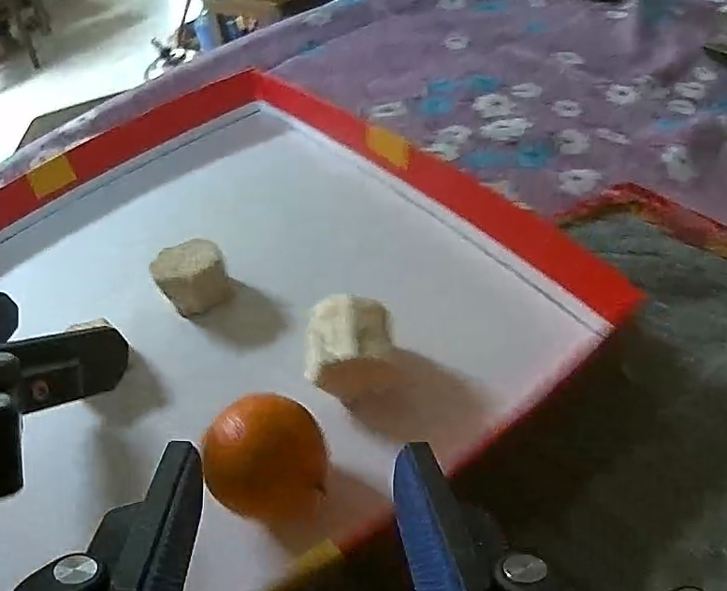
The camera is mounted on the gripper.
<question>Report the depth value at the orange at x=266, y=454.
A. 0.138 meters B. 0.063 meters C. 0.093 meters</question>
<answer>A.</answer>
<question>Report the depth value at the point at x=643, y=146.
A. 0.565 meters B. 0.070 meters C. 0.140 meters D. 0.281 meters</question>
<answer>D.</answer>
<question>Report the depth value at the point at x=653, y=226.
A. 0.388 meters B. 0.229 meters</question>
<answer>B.</answer>
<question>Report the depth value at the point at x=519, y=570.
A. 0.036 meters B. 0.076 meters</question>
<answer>B.</answer>
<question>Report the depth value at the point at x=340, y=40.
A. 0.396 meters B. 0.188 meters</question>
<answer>A.</answer>
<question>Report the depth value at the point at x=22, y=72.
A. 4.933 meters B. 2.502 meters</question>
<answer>B.</answer>
